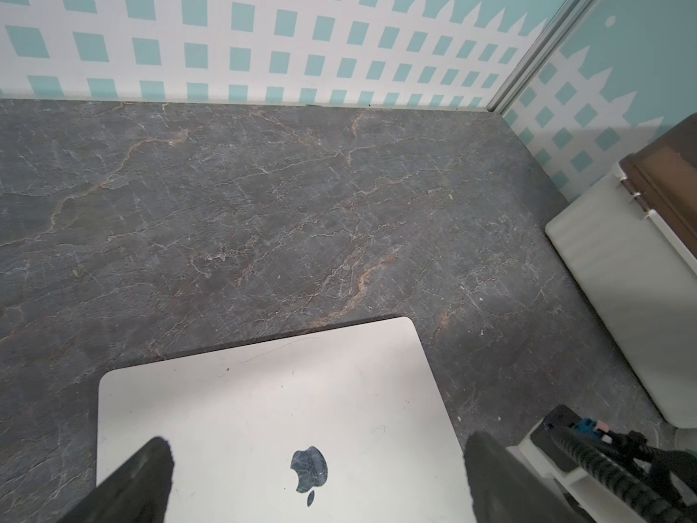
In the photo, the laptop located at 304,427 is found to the left of the gripper.
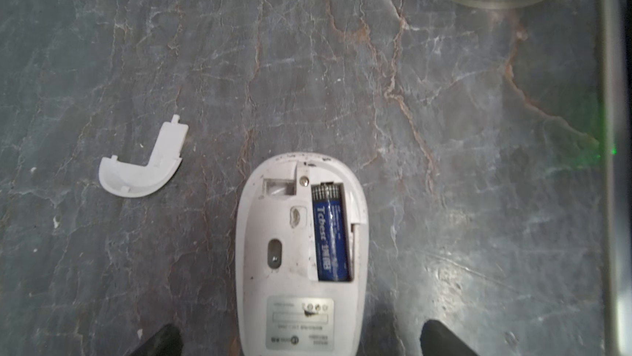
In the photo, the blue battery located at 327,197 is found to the right of the gripper.
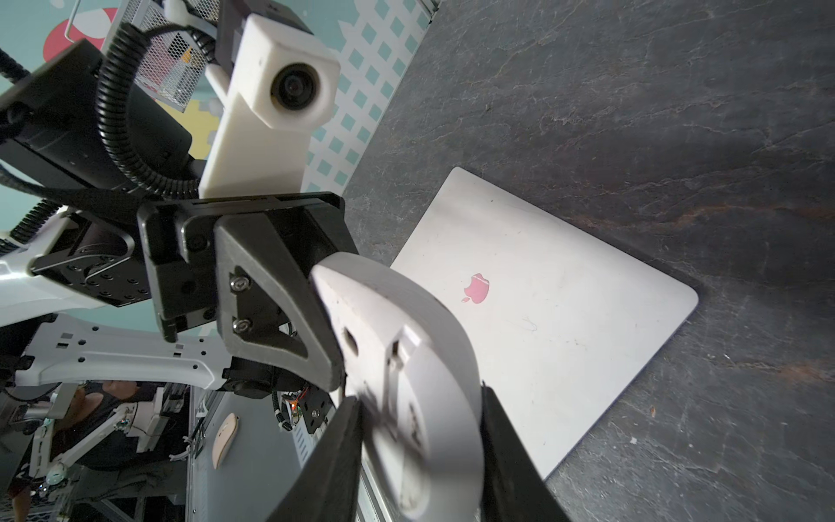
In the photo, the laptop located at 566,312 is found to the right of the gripper.
